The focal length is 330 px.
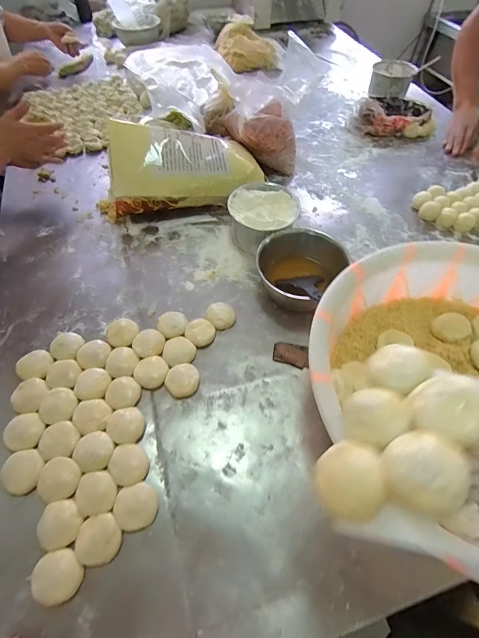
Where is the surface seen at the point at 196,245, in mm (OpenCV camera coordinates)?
(-99, -172, 766)

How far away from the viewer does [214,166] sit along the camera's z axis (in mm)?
767

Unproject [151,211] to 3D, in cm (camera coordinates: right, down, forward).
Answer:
(-21.4, -26.2, 80.5)

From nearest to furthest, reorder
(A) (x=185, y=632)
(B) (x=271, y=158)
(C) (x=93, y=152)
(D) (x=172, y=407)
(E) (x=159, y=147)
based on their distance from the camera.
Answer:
(A) (x=185, y=632), (D) (x=172, y=407), (E) (x=159, y=147), (B) (x=271, y=158), (C) (x=93, y=152)

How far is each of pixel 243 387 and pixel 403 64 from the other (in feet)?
4.185

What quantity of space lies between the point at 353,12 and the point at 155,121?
165.4 cm

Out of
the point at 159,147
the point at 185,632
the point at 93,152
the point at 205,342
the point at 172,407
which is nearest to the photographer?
the point at 185,632

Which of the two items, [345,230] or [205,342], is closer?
[205,342]

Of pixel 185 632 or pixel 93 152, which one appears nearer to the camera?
pixel 185 632

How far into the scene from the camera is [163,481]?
50.2 cm

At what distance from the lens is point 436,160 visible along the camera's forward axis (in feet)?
3.162

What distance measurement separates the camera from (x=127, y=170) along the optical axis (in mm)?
754

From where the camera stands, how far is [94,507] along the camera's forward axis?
473mm

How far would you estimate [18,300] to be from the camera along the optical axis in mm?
680

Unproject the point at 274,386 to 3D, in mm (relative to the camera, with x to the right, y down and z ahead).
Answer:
(62, 121, 592)

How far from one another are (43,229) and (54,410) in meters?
0.463

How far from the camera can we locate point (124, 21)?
1.261m

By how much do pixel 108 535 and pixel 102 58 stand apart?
1540 mm

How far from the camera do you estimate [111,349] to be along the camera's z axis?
61.4 centimetres

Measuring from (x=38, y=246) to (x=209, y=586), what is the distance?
29.39 inches

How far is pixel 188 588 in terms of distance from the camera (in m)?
0.437

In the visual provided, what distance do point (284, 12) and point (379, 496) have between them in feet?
6.200

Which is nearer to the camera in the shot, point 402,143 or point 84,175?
point 84,175
